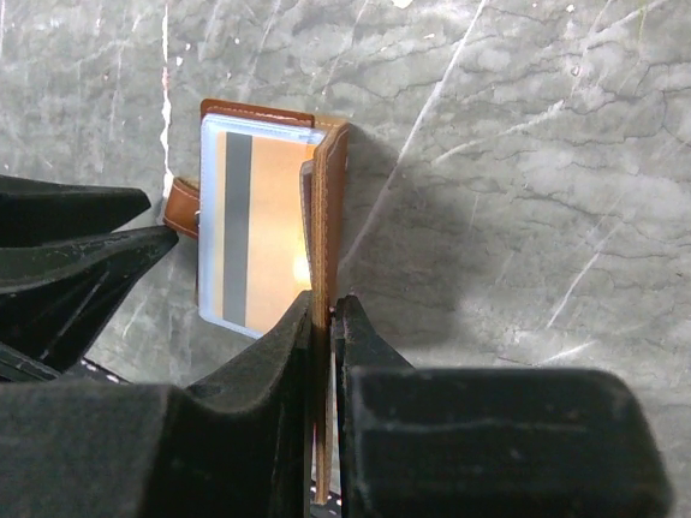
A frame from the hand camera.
proximity winner the spot at pixel 352,302 vs the spot at pixel 61,39	spot at pixel 352,302
measured depth of the spot at pixel 644,209 (millimetres)	144
the spot at pixel 295,216 z distance from camera (millimetres)	188
the spot at pixel 279,129 depth (millimetres)	183
the spot at pixel 297,176 range from camera (millimetres)	182
the spot at pixel 524,356 depth estimate (millimetres)	174
